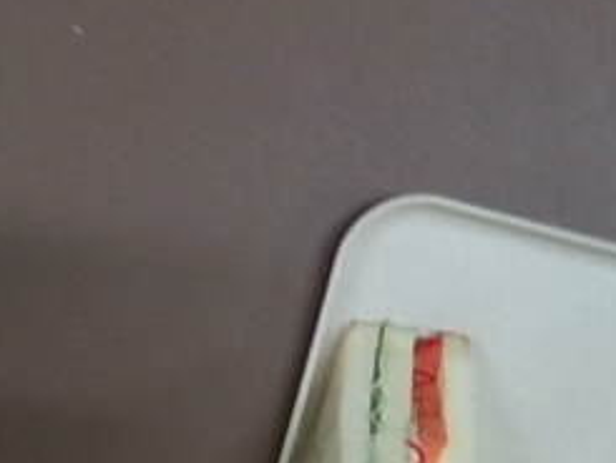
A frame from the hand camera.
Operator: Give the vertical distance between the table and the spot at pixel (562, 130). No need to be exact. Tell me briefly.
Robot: Its height is 0 millimeters.
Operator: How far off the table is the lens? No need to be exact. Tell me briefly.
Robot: The camera is at 398 millimeters.
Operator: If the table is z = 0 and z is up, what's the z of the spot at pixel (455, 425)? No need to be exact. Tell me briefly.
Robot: It's 36 millimeters up.
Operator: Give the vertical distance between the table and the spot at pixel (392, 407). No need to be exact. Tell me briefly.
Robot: It's 32 millimeters up.
